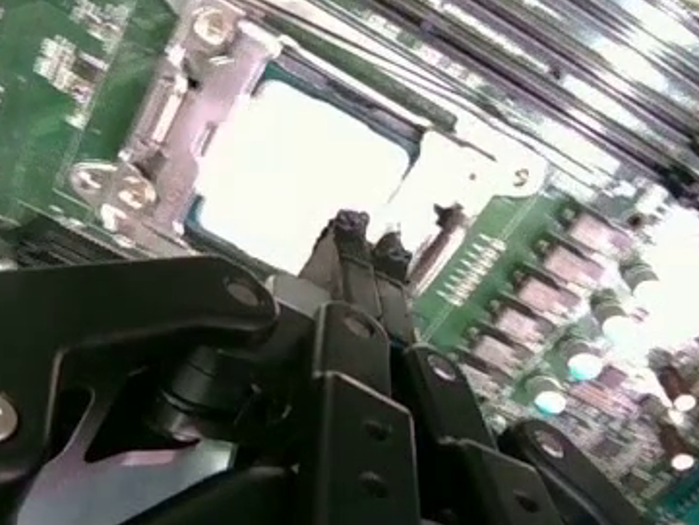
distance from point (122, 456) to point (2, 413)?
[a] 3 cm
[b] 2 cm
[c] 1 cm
[a]
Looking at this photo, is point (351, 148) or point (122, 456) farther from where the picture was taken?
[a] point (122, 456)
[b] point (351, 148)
[b]
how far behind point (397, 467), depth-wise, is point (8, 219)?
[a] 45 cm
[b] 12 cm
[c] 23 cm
[b]
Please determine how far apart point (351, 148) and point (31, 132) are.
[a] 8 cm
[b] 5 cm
[a]
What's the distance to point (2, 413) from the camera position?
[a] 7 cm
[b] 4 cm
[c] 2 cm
[a]
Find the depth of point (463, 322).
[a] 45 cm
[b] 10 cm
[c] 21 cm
[c]
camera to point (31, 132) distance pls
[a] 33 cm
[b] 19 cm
[b]
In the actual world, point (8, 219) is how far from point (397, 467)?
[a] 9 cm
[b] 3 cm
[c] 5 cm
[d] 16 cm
[d]
